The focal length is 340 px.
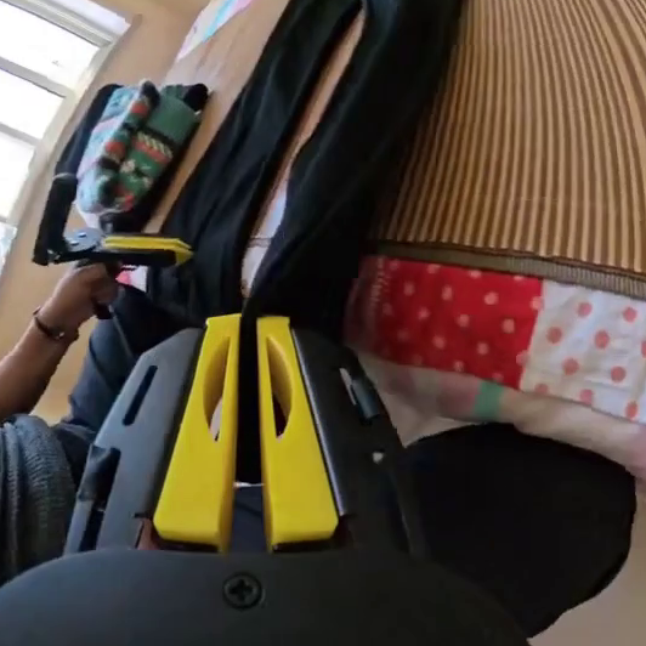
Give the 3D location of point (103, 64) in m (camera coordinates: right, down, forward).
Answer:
(-1.088, -1.440, 1.263)

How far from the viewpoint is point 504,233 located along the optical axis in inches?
8.21

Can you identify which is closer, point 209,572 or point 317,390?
point 209,572

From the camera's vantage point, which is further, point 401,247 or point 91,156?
point 91,156

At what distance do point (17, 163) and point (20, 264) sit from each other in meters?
0.608

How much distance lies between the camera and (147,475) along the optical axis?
0.060 metres

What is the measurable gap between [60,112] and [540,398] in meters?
2.279

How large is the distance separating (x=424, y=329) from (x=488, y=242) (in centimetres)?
7.3

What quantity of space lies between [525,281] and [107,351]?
0.639 meters

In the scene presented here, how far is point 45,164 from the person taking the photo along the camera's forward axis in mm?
1240

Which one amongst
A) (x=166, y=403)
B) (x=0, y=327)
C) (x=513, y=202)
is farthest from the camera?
(x=0, y=327)

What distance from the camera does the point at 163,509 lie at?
5.5 centimetres

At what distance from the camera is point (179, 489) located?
0.060 metres

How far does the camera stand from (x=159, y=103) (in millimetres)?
571

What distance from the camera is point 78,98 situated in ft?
4.109

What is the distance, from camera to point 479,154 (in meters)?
0.234

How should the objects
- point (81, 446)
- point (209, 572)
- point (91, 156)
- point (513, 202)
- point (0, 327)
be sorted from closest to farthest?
1. point (209, 572)
2. point (513, 202)
3. point (81, 446)
4. point (91, 156)
5. point (0, 327)

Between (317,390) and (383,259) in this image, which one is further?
(383,259)

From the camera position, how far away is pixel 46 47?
1142 mm

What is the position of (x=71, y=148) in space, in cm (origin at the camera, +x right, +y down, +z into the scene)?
(-69.5, -52.2, 72.0)

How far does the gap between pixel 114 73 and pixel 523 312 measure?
2.141 metres

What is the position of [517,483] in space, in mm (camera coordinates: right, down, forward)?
(130, 98, 190)

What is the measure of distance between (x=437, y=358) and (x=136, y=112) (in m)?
0.699
